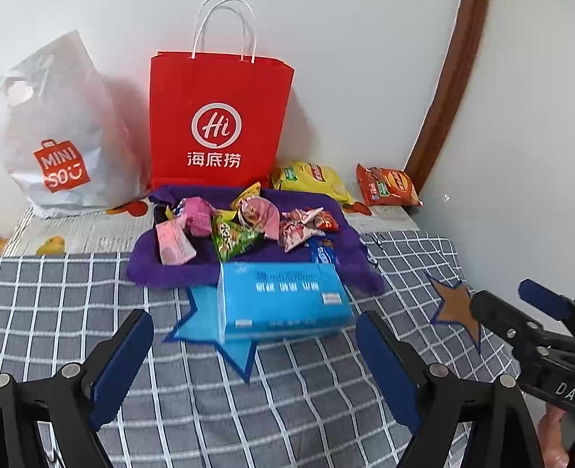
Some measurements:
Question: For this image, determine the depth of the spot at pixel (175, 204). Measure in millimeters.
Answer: 420

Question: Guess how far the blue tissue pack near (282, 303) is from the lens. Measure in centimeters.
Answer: 30.3

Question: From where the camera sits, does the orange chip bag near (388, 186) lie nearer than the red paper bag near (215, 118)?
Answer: No.

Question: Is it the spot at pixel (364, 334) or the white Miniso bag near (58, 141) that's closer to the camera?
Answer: spot at pixel (364, 334)

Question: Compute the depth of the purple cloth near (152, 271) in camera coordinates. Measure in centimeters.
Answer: 31.8

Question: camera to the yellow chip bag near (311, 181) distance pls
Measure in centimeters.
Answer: 57.8

